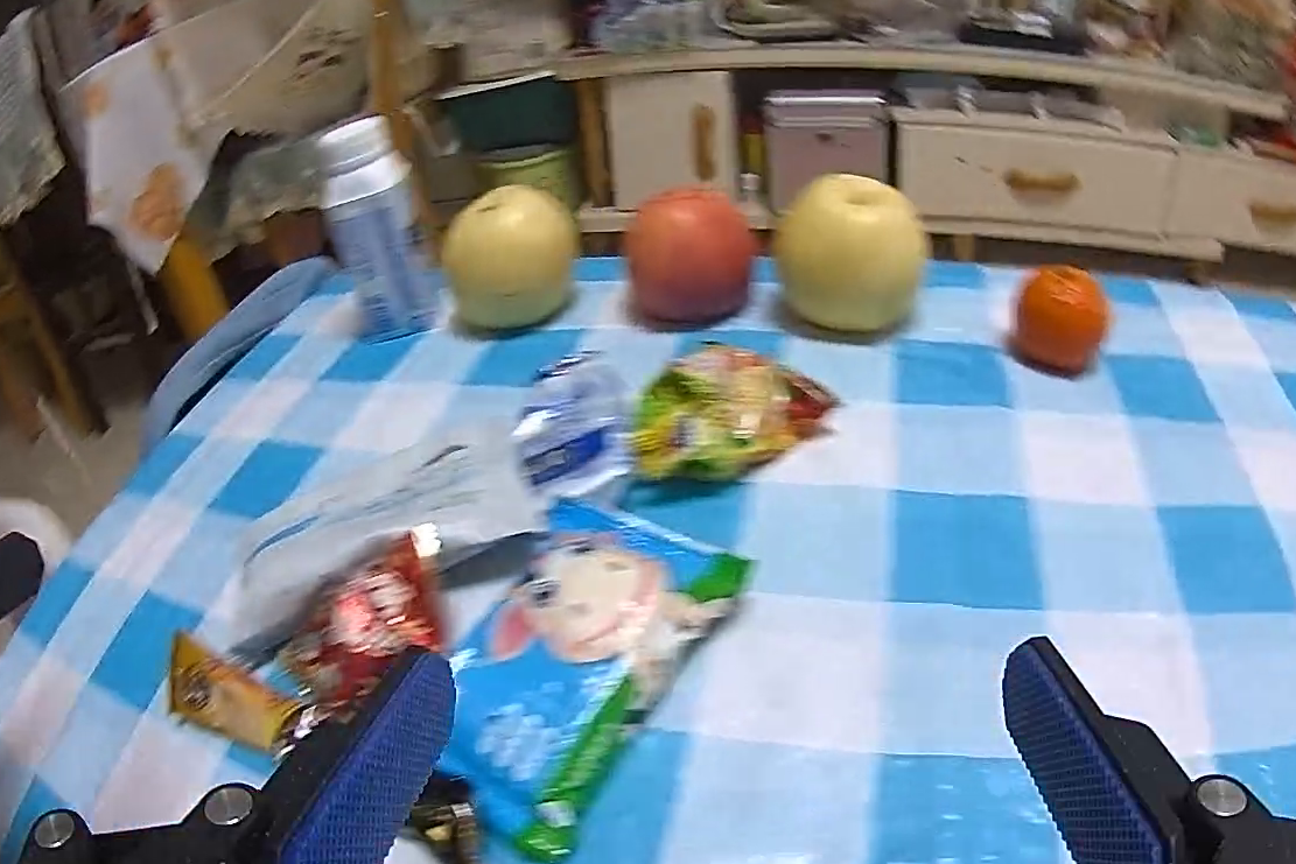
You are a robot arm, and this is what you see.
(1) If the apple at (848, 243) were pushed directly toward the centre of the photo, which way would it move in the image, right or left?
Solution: left
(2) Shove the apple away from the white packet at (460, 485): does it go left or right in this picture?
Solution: right
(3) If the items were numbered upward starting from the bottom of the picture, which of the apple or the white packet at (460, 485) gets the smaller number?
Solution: the white packet
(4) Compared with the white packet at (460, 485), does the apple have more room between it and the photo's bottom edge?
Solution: yes
